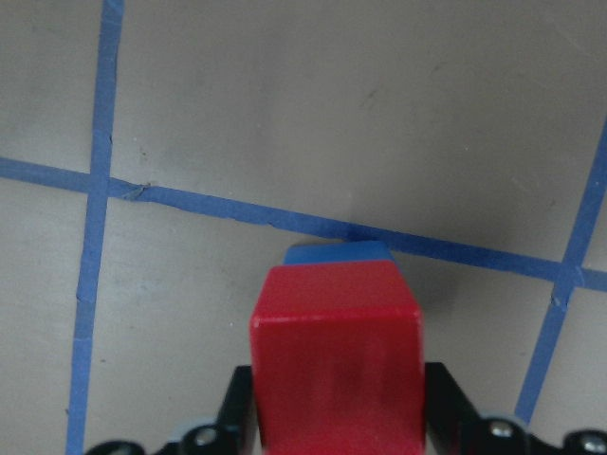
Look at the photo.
Work out how far the point at (235, 106) is from the camera's viewpoint. [centimeters]
20.8 cm
What's the depth to the red block at (338, 364)? [centimeters]
13.2 cm
Can you estimate how far the red block at (338, 364) is from the point at (130, 111)? [centimeters]
15.5 cm
Roughly how far is the point at (170, 255) from the point at (493, 276) in the actual scene? [centimeters]
16.2 cm
what's the real distance the point at (51, 155) to the point at (460, 312)
[centimeters]
21.8 cm
Estimate the camera's range to the point at (51, 155). [centimeters]
21.6 cm
